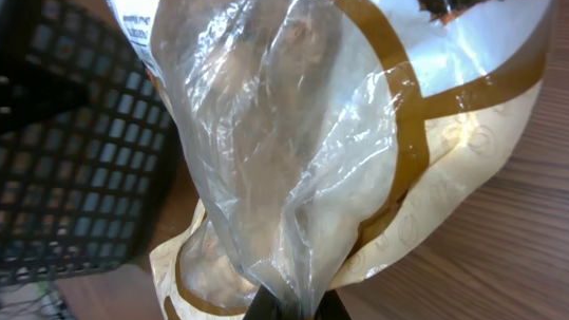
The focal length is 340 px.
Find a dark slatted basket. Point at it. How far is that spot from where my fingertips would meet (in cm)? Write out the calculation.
Where the fingertips would meet: pixel (307, 299), depth ≈ 9.5 cm
Dark slatted basket: pixel (73, 170), depth ≈ 44.5 cm
Ahead = object depth - fingertip depth = 44.5 - 9.5 = 35.0 cm
Right of the fingertips ≈ -30.8 cm
Down from the fingertips ≈ -3.9 cm
Distance = √(ahead² + right² + down²) = √(35.0² + (-30.8)² + (-3.9)²) = 46.8 cm
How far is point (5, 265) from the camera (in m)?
0.410
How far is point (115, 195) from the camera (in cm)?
50.4
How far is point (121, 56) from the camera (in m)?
0.461
